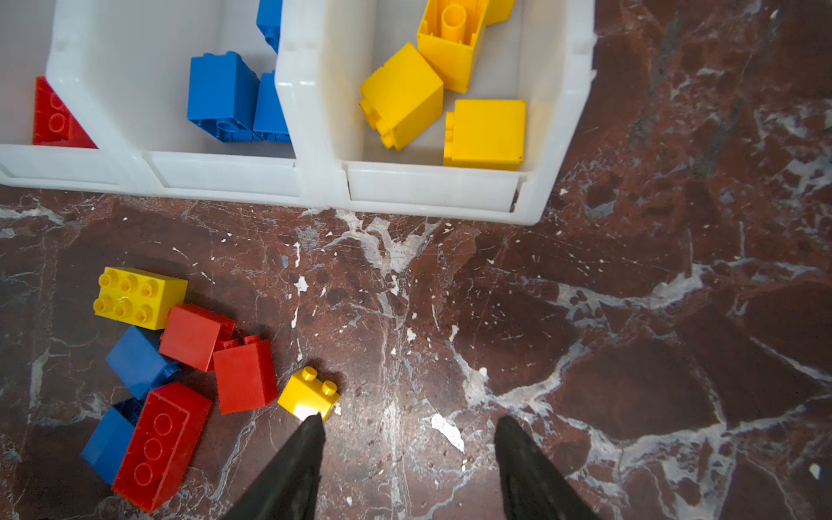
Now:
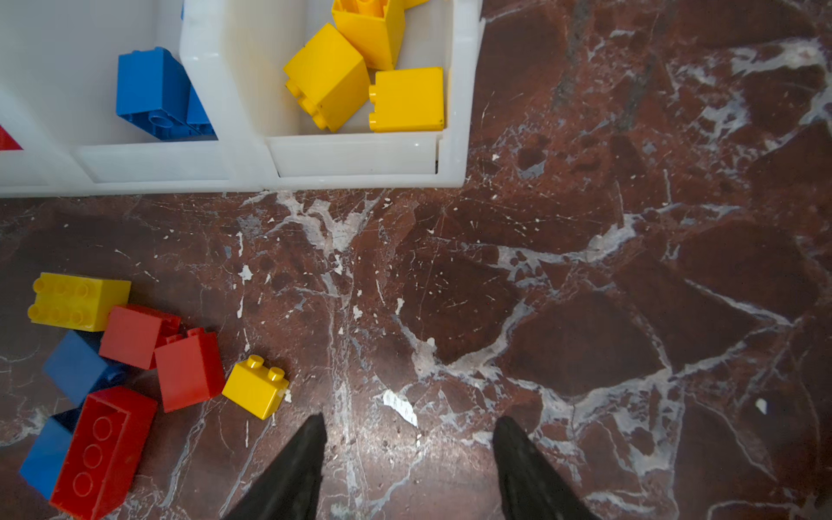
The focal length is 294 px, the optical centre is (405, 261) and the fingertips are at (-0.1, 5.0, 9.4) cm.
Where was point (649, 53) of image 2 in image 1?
[737, 96]
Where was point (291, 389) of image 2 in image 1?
[341, 402]
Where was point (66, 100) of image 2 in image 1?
[142, 104]
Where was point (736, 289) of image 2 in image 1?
[803, 352]
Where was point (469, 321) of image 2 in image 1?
[523, 355]
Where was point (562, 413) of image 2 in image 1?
[610, 455]
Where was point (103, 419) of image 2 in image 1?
[163, 416]
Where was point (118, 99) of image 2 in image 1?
[190, 103]
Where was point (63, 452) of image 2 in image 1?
[125, 442]
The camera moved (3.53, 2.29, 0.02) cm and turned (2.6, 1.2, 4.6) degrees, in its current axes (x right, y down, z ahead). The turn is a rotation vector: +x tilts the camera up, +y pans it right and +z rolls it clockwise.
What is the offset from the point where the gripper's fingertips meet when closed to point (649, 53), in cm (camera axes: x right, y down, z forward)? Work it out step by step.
In image 1: (737, 96)
Lens distortion: small
With the camera's turn undone = (737, 96) rotated by (-2.6, -1.2, -4.6) degrees = (702, 92)
Parallax in x = 702 - 649 = 53 px
Pixels from centre = 702 - 405 = 297 px
Depth = (focal length * move right - pixels from centre * move ahead) / parallax = (294 * 3.53 - 297 * 0.02) / 53 = (1037.82 - 5.94) / 53 = 1031.88 / 53 = 19.5 cm
Right of the camera: about 16.3 cm
Down from the camera: about -13.0 cm
From the fingertips = (right, down, depth) - fingertips = (16.3, -13.0, 19.5) - (-0.1, 5.0, 9.4) = (16.4, -18.0, 10.1) cm
Between the fingers? no
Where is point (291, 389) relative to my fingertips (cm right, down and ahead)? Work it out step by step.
In image 1: (341, 402)
Lens distortion: small
With the camera's turn undone = (341, 402) rotated by (-2.6, -1.2, -4.6) degrees = (345, 425)
Parallax in x = 345 - 291 = 54 px
Pixels from centre = 345 - 405 = -60 px
Depth = (focal length * move right - pixels from centre * move ahead) / parallax = (294 * 3.53 - (-60) * 0.02) / 54 = (1037.82 - (-1.2)) / 54 = 1039.02 / 54 = 19.2 cm
Right of the camera: about -7.5 cm
Down from the camera: about 7.9 cm
From the fingertips = (right, down, depth) - fingertips = (-7.5, 7.9, 19.2) - (-0.1, 5.0, 9.4) = (-7.4, 2.9, 9.8) cm
Between the fingers? no
